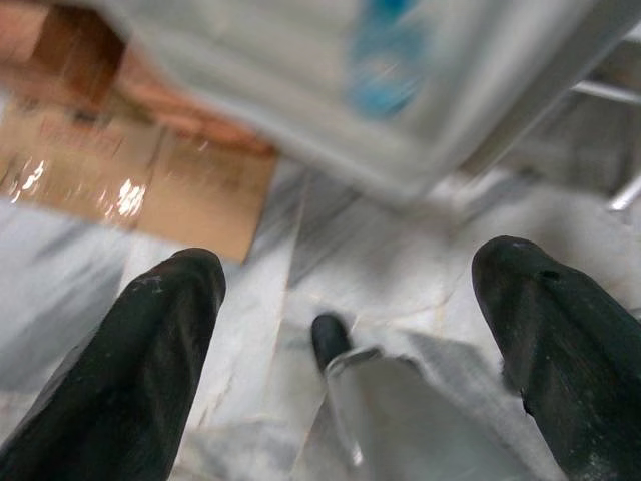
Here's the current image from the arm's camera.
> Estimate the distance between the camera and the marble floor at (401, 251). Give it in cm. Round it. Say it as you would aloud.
seventy-one centimetres
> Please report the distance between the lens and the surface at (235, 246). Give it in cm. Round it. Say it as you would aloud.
seventy-four centimetres
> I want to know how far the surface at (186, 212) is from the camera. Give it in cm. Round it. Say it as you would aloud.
seventy-five centimetres
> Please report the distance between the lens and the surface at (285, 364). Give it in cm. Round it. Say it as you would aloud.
sixty-nine centimetres
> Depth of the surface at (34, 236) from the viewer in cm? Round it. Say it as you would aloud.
seventy-seven centimetres
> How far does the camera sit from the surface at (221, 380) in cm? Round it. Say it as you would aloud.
seventy centimetres
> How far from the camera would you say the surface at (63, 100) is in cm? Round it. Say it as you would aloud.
seventy-eight centimetres
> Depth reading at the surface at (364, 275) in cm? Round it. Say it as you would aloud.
seventy-one centimetres
